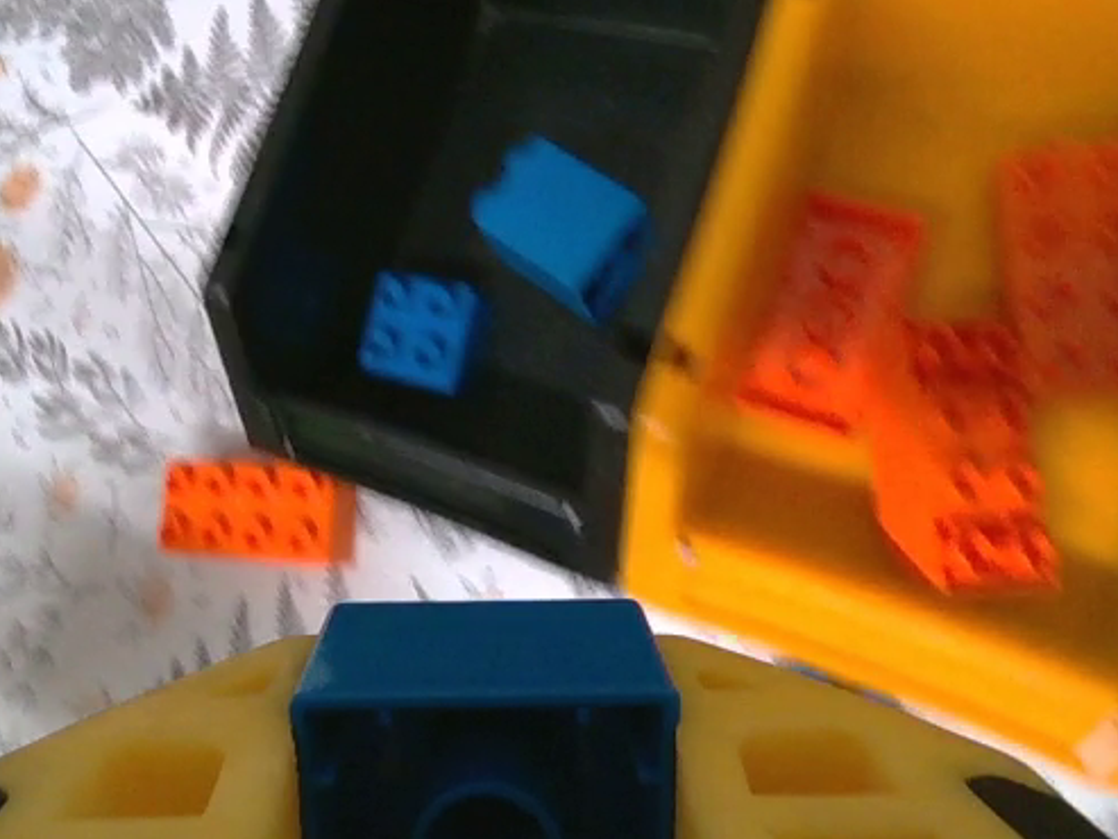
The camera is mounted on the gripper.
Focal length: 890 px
Is the blue block located at (x=422, y=327) too wide relative to a 2 cm gripper opening?
Answer: Yes.
Taking the blue block located at (x=422, y=327) as the fixed target, in which direction, right or left, must the orange bin located at (x=971, y=10) travel within the frame?
Answer: Left.
Compared to the orange bin located at (x=971, y=10), does the small blue plastic brick located at (x=488, y=742) lie to the left or the right in this wrist-camera image?
Answer: Left.
camera-relative depth of the small blue plastic brick located at (x=488, y=742) versus the orange bin located at (x=971, y=10): farther or closer?
Answer: Closer.
